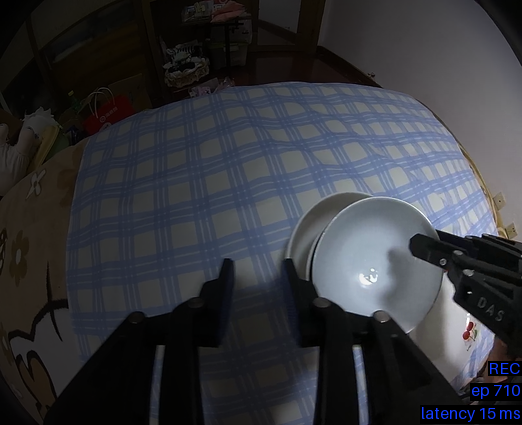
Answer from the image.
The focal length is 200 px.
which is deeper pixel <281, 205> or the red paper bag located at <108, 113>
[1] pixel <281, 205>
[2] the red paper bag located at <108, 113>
2
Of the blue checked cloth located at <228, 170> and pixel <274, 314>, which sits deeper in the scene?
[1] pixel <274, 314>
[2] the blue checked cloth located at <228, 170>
2
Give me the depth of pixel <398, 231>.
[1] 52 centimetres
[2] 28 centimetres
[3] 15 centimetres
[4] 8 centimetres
3
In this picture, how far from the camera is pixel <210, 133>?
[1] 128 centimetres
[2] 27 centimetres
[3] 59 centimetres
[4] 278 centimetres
2
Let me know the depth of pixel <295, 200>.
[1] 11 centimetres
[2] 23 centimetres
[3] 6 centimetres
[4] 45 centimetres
2
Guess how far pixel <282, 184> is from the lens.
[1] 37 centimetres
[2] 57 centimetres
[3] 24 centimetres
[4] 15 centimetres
3
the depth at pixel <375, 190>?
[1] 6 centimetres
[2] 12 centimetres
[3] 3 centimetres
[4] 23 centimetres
4
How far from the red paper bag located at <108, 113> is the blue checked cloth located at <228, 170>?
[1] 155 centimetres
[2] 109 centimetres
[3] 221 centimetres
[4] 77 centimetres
4
